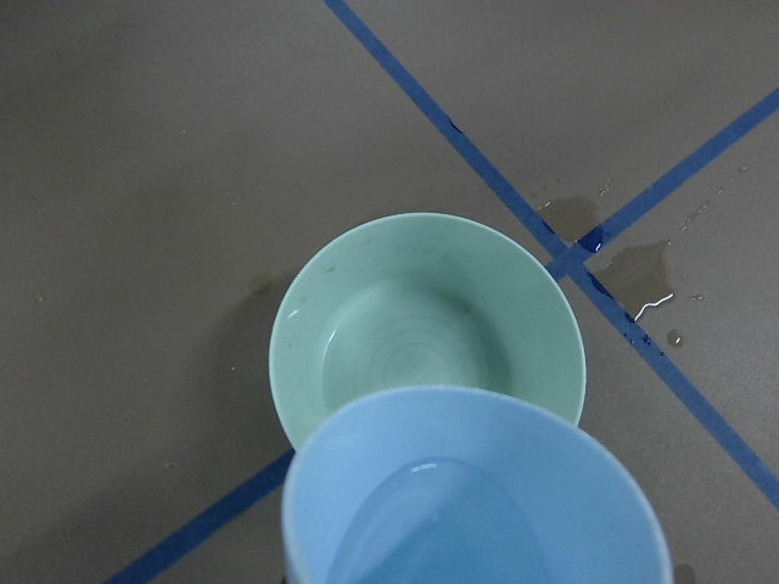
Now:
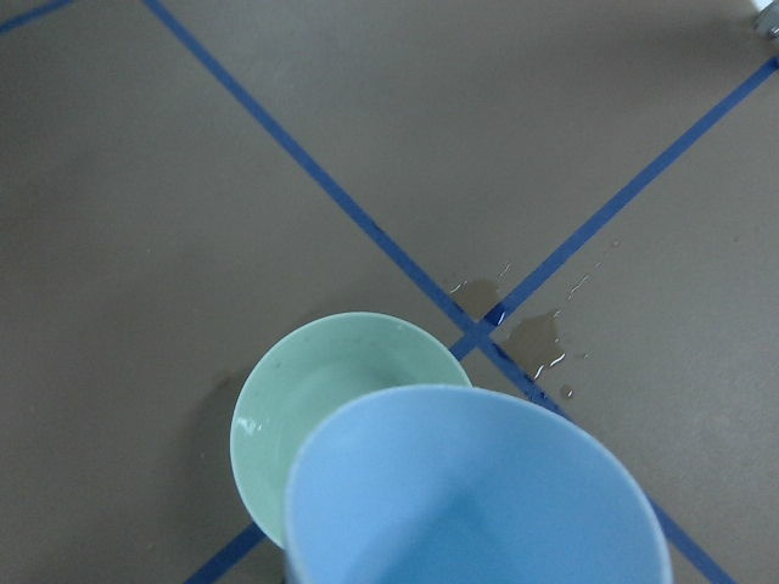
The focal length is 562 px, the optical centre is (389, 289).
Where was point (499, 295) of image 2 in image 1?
[598, 217]
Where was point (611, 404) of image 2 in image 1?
[728, 357]
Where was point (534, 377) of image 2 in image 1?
[636, 317]
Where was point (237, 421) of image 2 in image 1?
[280, 330]
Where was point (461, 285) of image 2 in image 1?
[552, 202]
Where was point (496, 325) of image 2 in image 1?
[592, 252]
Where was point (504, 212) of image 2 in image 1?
[609, 121]
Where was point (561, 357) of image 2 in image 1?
[669, 296]
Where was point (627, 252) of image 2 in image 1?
[757, 180]
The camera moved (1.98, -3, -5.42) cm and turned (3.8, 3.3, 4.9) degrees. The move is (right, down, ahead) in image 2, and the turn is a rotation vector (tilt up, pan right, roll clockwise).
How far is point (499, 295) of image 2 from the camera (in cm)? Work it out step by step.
Same point in image 1: (598, 217)
Lens distortion: small
Without the rotation = (598, 217) rotated by (-3.8, -3.3, -4.9) degrees = (555, 240)
Disparity in x = 555 − 499 = 56 px
Pixels from centre = 555 − 389 = 166 px
Depth = (focal length × move right − pixels from centre × move ahead) / disparity = (562 × 1.98 − 166 × (-5.42)) / 56 = (1112.76 − (-899.72)) / 56 = 2012.48 / 56 = 35.9 cm
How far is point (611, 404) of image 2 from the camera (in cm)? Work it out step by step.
Same point in image 1: (728, 357)
Lens distortion: small
Without the rotation = (728, 357) rotated by (-3.8, -3.3, -4.9) degrees = (694, 365)
Disparity in x = 694 − 611 = 83 px
Pixels from centre = 694 − 389 = 305 px
Depth = (focal length × move right − pixels from centre × move ahead) / disparity = (562 × 1.98 − 305 × (-5.42)) / 83 = (1112.76 − (-1653.1)) / 83 = 2765.86 / 83 = 33.3 cm
